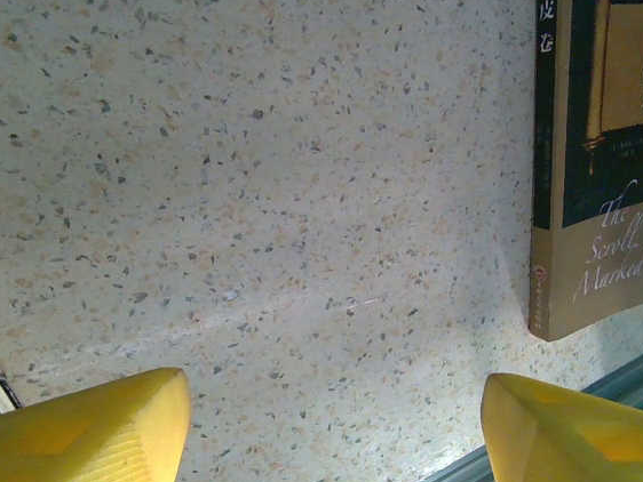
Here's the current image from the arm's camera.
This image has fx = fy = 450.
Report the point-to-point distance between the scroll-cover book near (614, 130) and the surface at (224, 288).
around 20.5 cm
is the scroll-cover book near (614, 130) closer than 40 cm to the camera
yes
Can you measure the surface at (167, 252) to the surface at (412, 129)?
around 10.4 cm
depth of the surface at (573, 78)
around 19.7 cm
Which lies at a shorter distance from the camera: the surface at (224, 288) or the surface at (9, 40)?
the surface at (9, 40)
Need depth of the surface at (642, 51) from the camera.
around 21.5 cm
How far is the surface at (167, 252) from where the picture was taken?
around 14.3 cm
